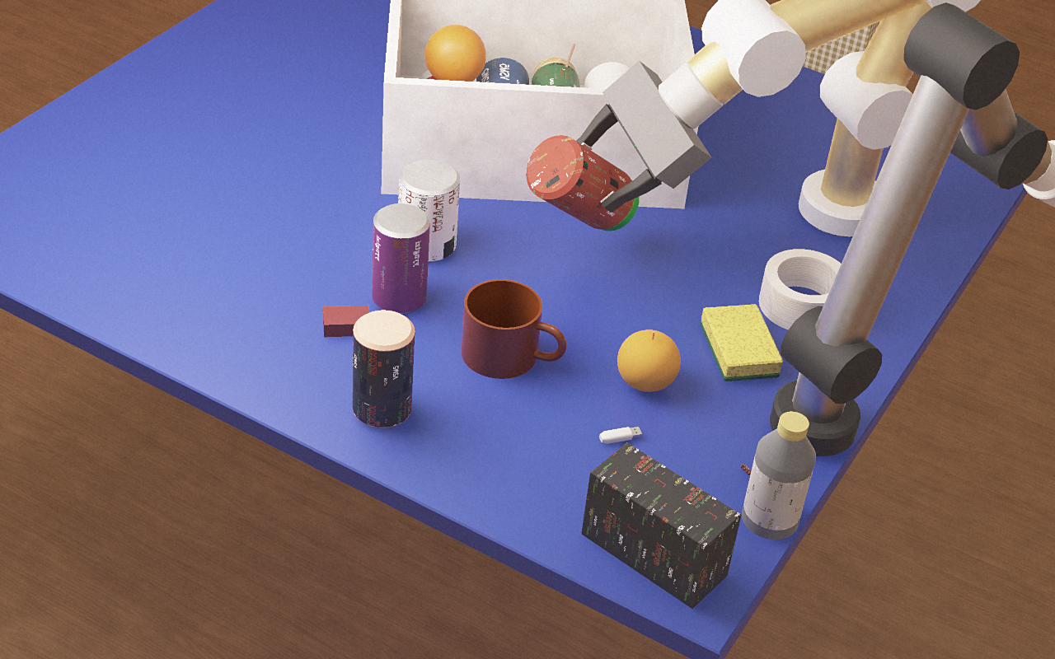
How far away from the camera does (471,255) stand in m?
2.092

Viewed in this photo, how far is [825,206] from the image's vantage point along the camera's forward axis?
217.1 centimetres

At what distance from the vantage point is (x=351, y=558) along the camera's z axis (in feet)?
8.827

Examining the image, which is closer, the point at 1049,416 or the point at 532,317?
the point at 532,317

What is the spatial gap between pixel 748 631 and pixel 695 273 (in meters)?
0.783

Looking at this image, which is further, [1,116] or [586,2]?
[1,116]

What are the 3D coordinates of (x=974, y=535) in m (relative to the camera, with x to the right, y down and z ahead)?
(0.762, 0.351, 2.837)

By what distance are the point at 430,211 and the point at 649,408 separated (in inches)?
14.38

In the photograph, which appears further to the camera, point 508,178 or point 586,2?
point 586,2

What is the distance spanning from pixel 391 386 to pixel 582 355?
0.269m

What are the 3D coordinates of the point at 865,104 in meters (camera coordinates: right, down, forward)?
(0.416, -0.278, 2.052)

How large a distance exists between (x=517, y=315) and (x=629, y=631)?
83.7cm

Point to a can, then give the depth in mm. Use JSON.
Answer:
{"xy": [435, 199], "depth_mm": 2008}

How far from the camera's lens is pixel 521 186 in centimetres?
217.4

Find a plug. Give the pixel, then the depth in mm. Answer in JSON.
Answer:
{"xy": [620, 435], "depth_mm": 1851}

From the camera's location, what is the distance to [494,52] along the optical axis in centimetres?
237.1

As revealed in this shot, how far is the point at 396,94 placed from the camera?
207.7 cm

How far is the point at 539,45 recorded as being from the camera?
2.365 m

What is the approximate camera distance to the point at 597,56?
2.379 m
